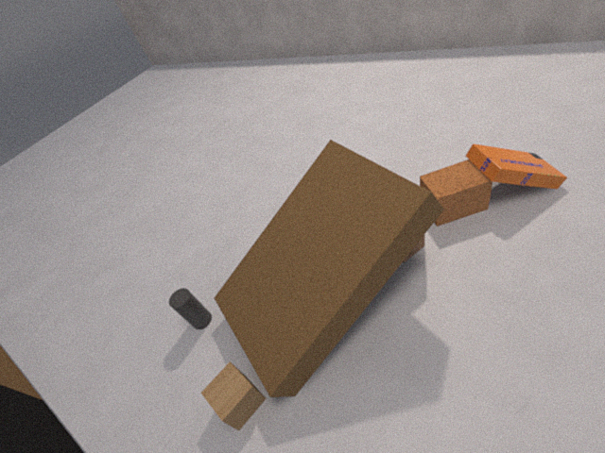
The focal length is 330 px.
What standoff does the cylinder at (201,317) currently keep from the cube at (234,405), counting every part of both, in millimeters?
82 mm
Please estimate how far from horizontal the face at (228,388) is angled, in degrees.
0 deg
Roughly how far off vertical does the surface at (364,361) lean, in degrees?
90 deg
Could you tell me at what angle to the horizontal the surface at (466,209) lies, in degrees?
90 deg
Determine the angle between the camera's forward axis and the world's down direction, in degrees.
46 deg
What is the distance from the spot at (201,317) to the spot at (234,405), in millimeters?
121 mm
